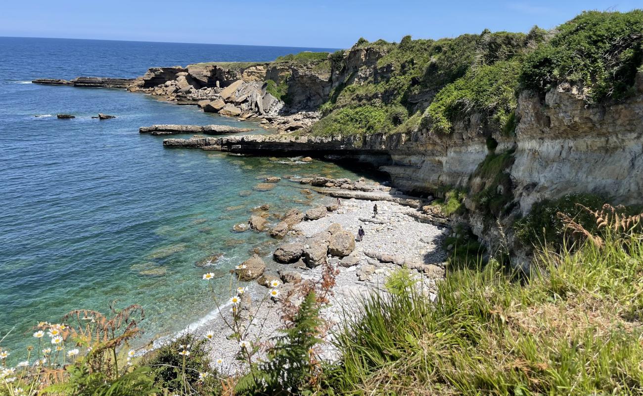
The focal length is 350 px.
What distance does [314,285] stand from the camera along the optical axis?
214 inches

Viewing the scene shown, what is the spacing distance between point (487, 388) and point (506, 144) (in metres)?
20.9

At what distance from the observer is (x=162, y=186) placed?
35.8 metres

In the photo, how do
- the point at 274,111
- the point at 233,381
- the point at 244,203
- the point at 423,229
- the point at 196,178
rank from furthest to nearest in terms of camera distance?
the point at 274,111
the point at 196,178
the point at 244,203
the point at 423,229
the point at 233,381

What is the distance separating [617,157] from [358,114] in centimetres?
3344

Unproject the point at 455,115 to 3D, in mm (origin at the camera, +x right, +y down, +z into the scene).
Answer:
(10498, -6462, 27812)

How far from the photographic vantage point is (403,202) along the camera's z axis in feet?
102

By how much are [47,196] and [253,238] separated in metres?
20.5

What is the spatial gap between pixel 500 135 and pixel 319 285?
50.0ft

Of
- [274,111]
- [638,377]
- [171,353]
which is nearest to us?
[638,377]

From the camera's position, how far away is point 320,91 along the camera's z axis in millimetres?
68750

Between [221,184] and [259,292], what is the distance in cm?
1953

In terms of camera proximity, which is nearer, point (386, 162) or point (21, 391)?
point (21, 391)

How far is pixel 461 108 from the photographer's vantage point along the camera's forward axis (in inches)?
1071

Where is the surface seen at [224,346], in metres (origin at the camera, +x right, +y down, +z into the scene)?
(-4.37, 6.66, 15.95)

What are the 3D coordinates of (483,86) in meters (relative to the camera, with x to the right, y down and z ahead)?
(11.88, -8.18, 26.00)

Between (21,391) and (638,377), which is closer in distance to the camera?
(638,377)

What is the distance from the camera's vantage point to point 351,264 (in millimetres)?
22031

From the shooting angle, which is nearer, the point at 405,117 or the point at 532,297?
the point at 532,297

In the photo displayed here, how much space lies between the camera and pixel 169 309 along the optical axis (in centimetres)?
1847

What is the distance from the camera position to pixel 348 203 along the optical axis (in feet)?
106

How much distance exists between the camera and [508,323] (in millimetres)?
4941

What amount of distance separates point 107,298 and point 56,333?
616 inches
